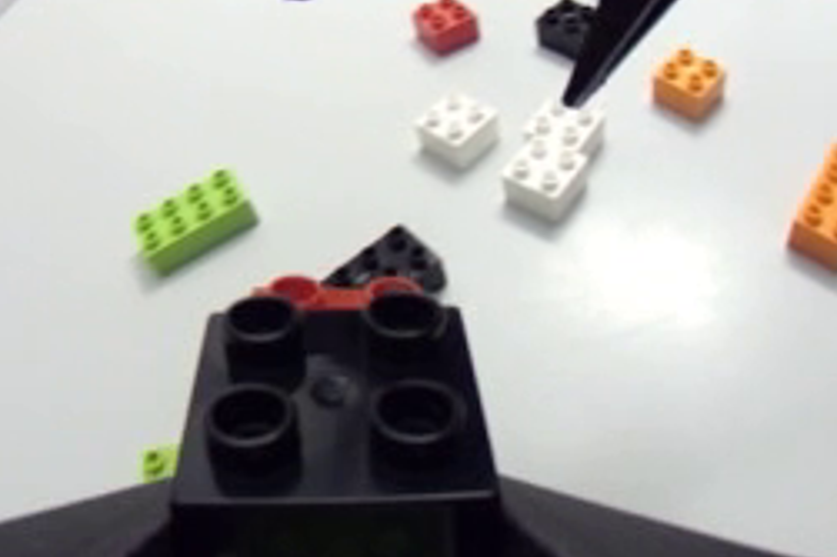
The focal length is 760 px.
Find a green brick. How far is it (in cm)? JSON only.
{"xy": [205, 215], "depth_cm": 39.3}
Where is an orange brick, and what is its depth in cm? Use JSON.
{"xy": [831, 215], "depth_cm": 29.3}
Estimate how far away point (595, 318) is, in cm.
32.1
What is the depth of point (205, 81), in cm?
50.0
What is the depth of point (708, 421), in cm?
27.8
